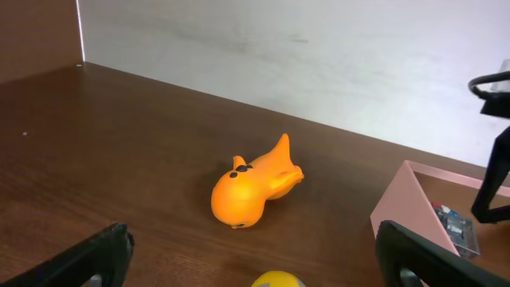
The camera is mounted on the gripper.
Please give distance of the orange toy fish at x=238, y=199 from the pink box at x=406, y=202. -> Approximately 18.9 cm.
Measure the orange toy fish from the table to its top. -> Approximately 6.8 cm.
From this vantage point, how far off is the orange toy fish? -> Approximately 27.7 cm.
